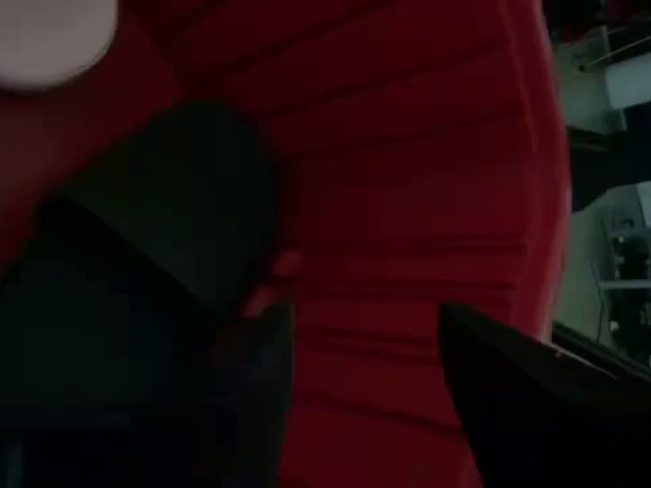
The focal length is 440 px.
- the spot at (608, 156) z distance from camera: 36.7 centimetres
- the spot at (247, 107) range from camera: 25.5 centimetres
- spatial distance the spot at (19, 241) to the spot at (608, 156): 41.9 centimetres
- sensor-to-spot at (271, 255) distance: 24.9 centimetres
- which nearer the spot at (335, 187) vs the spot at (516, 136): The spot at (516, 136)
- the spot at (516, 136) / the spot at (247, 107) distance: 14.6 centimetres
